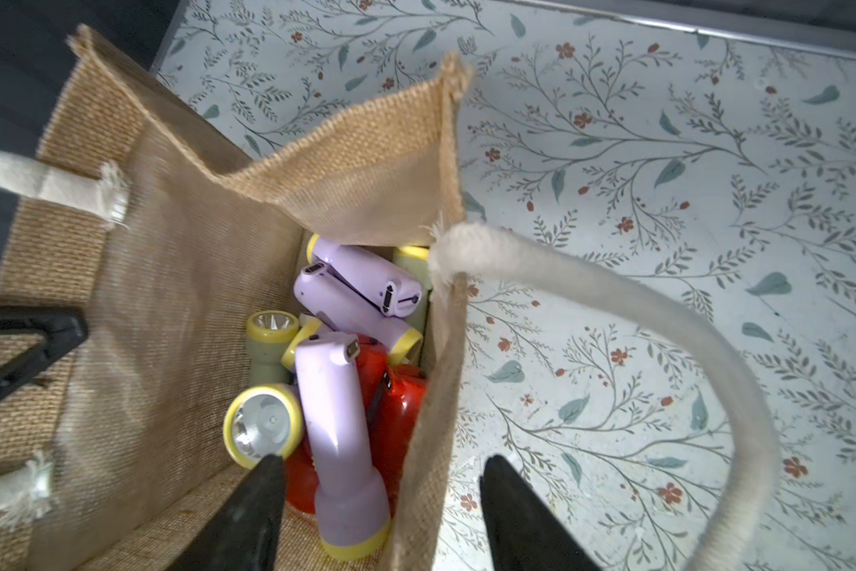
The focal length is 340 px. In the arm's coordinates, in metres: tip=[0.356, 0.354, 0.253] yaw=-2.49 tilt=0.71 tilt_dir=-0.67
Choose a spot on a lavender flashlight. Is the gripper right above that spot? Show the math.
Lavender flashlight: pixel (353, 514)
Where the gripper would land: (441, 397)
Error right in the picture ≈ -0.047 m
Error up in the picture ≈ -0.055 m
Picture right, in the arm's axes = (cos(yaw), sin(yaw)) = (cos(-2.49), sin(-2.49)) = (-0.795, -0.606)
Picture up, in the arm's axes = (-sin(yaw), cos(yaw)) = (0.606, -0.795)
Move = error right · picture right + error up · picture up = -0.047 · (-0.795, -0.606) + (-0.055) · (0.606, -0.795) = (0.004, 0.072) m
New position = tip + move = (0.356, 0.354) + (0.004, 0.072) = (0.360, 0.426) m
Distance to move = √(0.004² + 0.072²) = 0.072 m
Lined up (within 0.02 m)? 0.072 ≥ 0.02, so no
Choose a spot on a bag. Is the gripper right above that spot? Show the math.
Bag: pixel (166, 280)
Where the gripper would land: (441, 397)
Error right in the picture ≈ -0.148 m
Error up in the picture ≈ 0.073 m
Picture right, in the arm's axes = (cos(yaw), sin(yaw)) = (cos(-2.49), sin(-2.49)) = (-0.795, -0.606)
Picture up, in the arm's axes = (-sin(yaw), cos(yaw)) = (0.606, -0.795)
Move = error right · picture right + error up · picture up = -0.148 · (-0.795, -0.606) + 0.073 · (0.606, -0.795) = (0.162, 0.032) m
New position = tip + move = (0.356, 0.354) + (0.162, 0.032) = (0.518, 0.386) m
Distance to move = √(0.162² + 0.032²) = 0.165 m
Lined up (within 0.02 m)? 0.165 ≥ 0.02, so no
